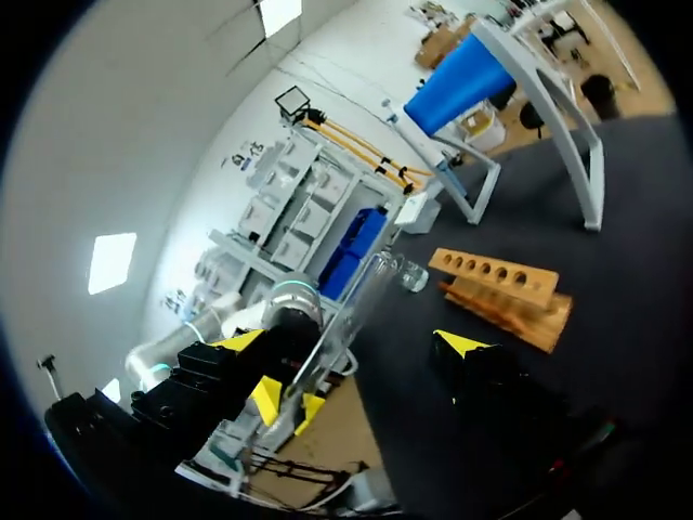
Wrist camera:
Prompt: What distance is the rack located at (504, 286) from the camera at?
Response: About 8.3 inches.

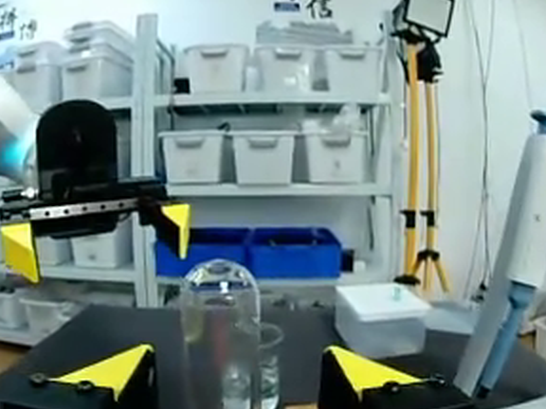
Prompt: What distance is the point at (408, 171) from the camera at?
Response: About 68.0 inches.

